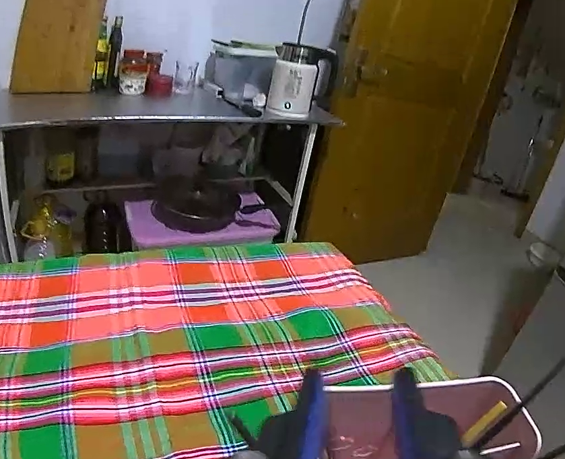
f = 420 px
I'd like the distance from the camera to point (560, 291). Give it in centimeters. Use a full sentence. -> The estimated depth of point (560, 291) from the camera is 92.8 centimeters.
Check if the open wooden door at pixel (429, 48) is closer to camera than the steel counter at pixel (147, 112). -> nope
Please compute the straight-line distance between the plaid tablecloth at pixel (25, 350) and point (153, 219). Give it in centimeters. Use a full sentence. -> The plaid tablecloth at pixel (25, 350) and point (153, 219) are 104.2 centimeters apart.
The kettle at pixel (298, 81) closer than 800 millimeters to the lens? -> nope
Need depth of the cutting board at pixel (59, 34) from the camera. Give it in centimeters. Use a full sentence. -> The z-distance from the camera to the cutting board at pixel (59, 34) is 116.2 centimeters.
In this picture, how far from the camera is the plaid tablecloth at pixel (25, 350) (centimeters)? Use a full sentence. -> From the lens, the plaid tablecloth at pixel (25, 350) is about 36.5 centimeters away.
